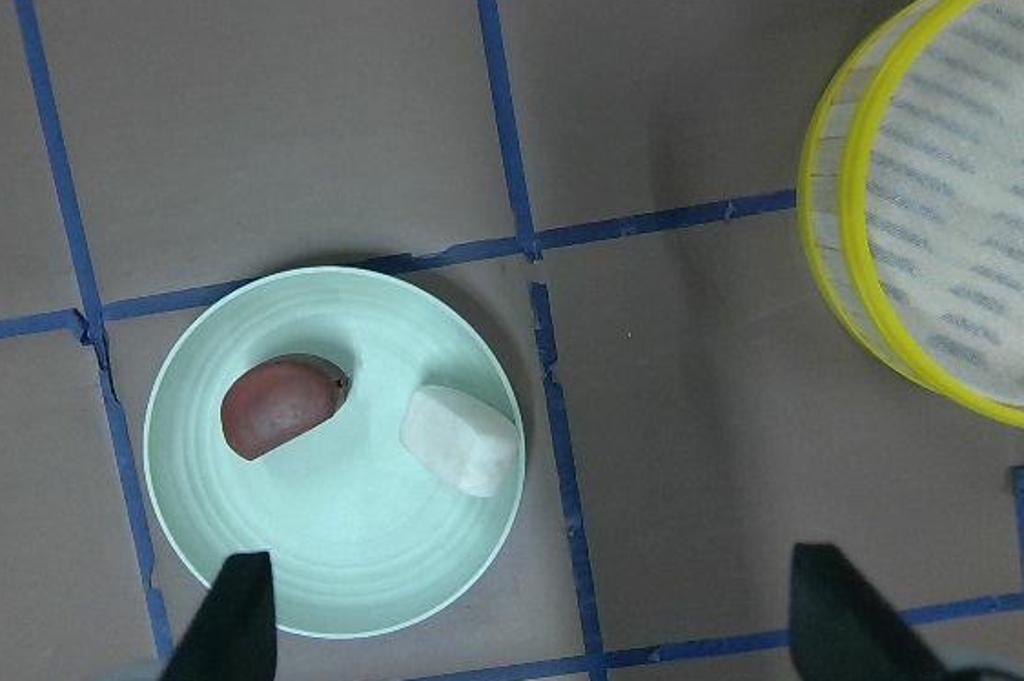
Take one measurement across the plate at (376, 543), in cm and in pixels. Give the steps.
Real size ≈ 20.4 cm
Edges: (167, 355), (501, 543)
Size in the image = √((501 − 167)² + (543 − 355)²) = 383 px
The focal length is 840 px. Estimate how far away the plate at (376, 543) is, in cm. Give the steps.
Depth = focal length × real size / size in the image = 840 × 20.4 / 383 = 44.7 cm
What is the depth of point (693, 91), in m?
0.446
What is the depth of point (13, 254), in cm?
47.0
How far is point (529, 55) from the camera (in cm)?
44.7
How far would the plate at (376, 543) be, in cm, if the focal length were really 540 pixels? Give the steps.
Depth = focal length × real size / size in the image = 540 × 20.4 / 383 = 28.8 cm
